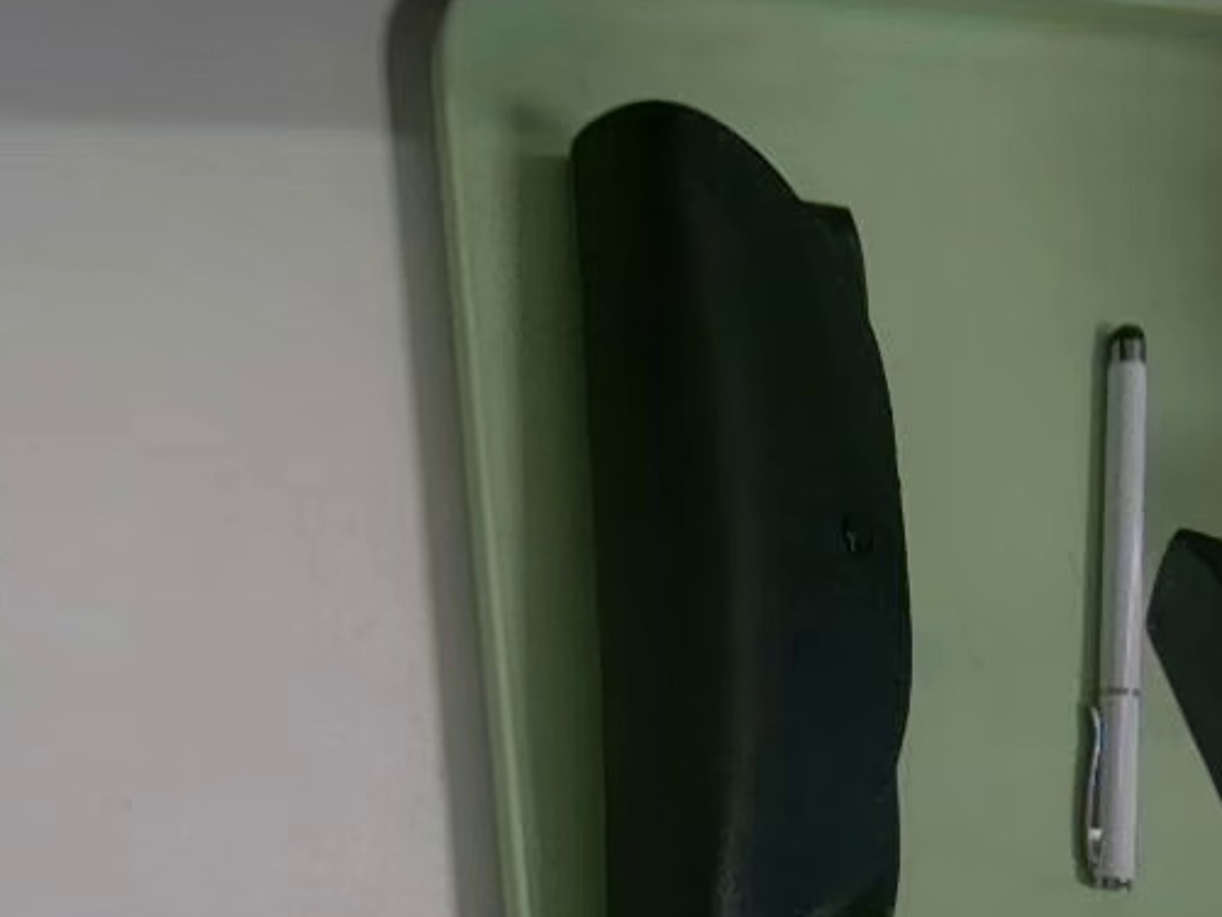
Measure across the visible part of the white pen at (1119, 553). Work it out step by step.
Real size ≈ 13.7 cm
Edges: (1108, 886), (1127, 328)
Size in pixels = √((1127 - 1108)² + (886 - 328)²) = 558 px
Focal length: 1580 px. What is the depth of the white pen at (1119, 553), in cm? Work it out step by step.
Depth = focal length × real size / size in pixels = 1580 × 13.7 / 558 = 38.8 cm
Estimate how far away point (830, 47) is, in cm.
37.6
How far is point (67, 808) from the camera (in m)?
0.30
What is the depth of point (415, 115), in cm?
33.8
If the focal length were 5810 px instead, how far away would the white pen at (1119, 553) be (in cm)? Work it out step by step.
Depth = focal length × real size / size in pixels = 5810 × 13.7 / 558 = 142.6 cm
